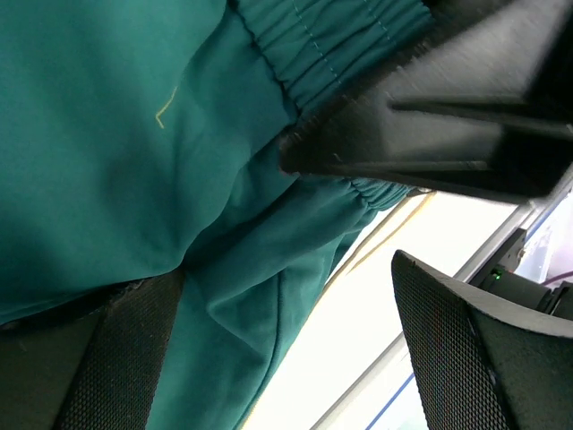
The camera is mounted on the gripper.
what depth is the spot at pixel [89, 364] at about 8.2 cm
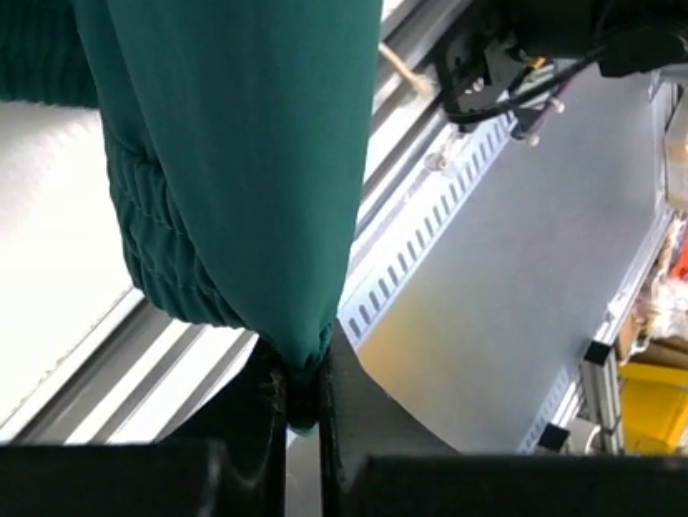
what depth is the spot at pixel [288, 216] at about 10.9 cm
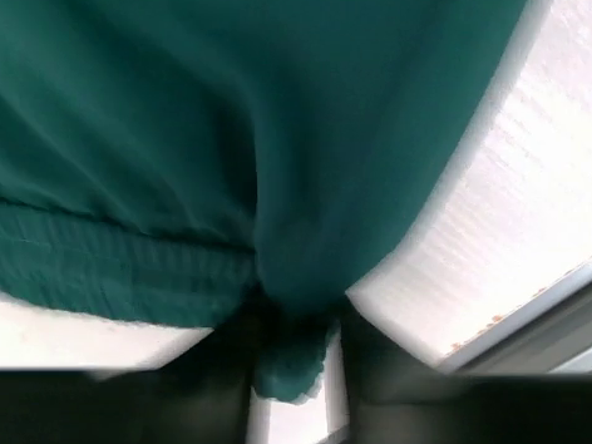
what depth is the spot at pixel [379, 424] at about 7.3 cm
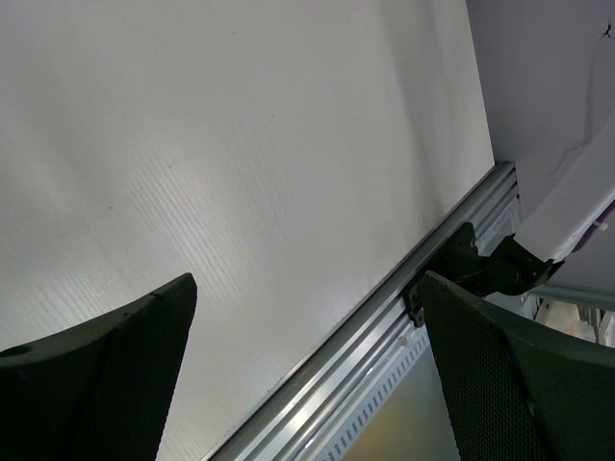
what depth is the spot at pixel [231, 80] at about 33.3 cm
